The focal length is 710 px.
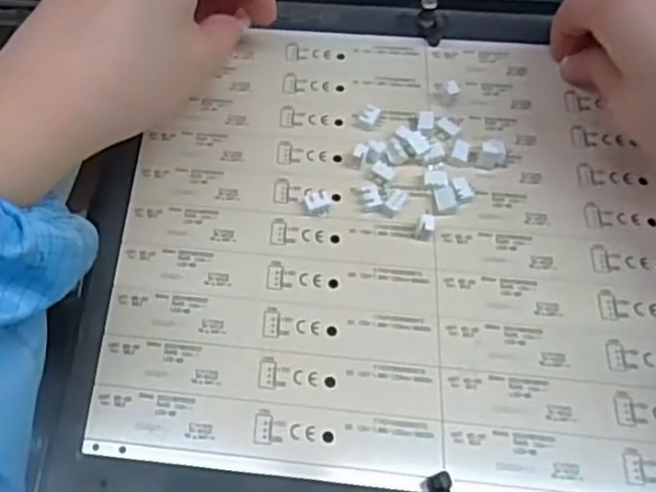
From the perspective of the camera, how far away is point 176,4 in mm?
245

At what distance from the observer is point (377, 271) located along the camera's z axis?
29.9 centimetres

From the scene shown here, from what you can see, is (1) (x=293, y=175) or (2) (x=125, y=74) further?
(1) (x=293, y=175)

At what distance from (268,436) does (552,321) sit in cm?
12.0

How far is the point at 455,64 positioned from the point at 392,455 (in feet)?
0.607

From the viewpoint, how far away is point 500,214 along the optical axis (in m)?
0.317

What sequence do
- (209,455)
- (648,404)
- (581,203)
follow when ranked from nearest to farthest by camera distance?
1. (209,455)
2. (648,404)
3. (581,203)

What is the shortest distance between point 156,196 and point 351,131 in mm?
94

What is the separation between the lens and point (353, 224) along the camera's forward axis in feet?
1.010

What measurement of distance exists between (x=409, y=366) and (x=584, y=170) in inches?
4.79

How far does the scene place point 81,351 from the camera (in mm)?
270

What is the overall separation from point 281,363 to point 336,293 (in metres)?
0.036

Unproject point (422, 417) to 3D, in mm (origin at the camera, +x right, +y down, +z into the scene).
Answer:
(33, 62, 277)

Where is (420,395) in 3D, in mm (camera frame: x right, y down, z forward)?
(33, 56, 280)

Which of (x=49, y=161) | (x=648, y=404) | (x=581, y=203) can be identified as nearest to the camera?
(x=49, y=161)

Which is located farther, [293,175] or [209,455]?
[293,175]

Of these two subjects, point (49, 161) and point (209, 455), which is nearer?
point (49, 161)

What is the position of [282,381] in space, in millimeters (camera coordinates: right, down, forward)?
(-18, 51, 277)

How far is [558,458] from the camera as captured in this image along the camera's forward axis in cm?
27.7

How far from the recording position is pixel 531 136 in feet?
1.101

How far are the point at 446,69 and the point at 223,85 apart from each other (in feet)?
0.351

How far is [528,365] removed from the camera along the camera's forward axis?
0.291 m

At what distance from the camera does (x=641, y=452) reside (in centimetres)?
28.1
